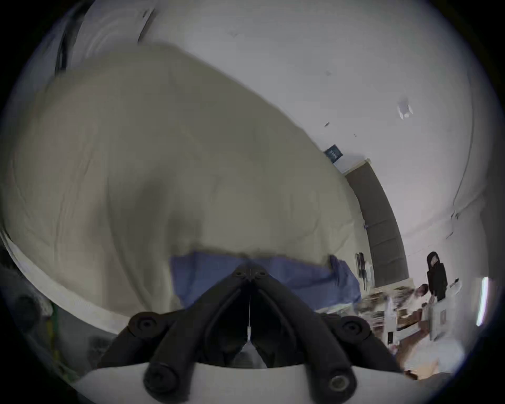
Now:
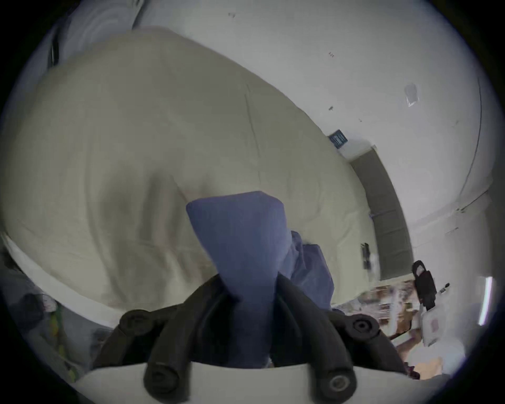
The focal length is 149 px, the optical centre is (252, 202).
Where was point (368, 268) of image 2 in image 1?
[363, 276]
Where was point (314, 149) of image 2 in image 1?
[312, 164]
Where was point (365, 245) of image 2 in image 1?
[360, 254]
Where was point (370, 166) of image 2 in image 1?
[364, 179]
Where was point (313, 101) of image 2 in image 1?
[310, 117]
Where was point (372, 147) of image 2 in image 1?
[366, 160]
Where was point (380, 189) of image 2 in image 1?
[373, 201]
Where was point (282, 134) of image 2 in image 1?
[284, 151]
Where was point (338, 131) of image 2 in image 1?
[334, 146]
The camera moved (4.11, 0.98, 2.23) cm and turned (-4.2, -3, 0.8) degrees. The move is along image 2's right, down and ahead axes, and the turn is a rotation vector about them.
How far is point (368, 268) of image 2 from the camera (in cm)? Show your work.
Same point in image 1: (363, 276)
Lens distortion: too large to triangulate
Depth ≈ 66.1 cm
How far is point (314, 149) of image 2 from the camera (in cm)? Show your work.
Same point in image 1: (312, 164)
Lens distortion: too large to triangulate
Depth ≈ 71.5 cm
